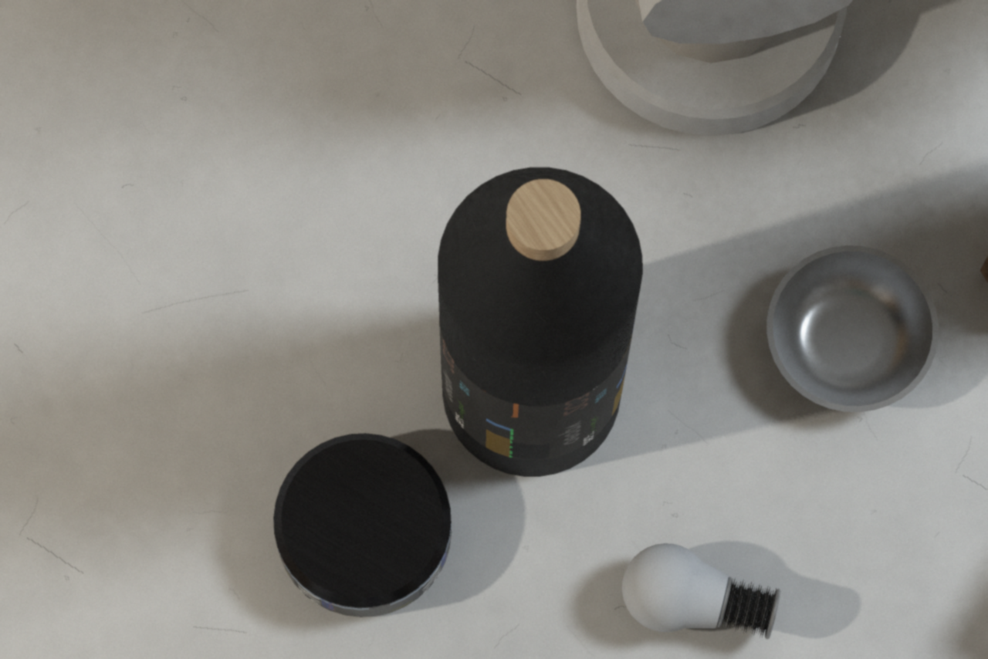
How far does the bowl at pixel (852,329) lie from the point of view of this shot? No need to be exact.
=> 6 ft
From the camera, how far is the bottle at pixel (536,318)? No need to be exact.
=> 5 ft
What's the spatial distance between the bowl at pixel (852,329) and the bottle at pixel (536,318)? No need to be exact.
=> 1 ft
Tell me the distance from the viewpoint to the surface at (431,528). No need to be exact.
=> 5 ft
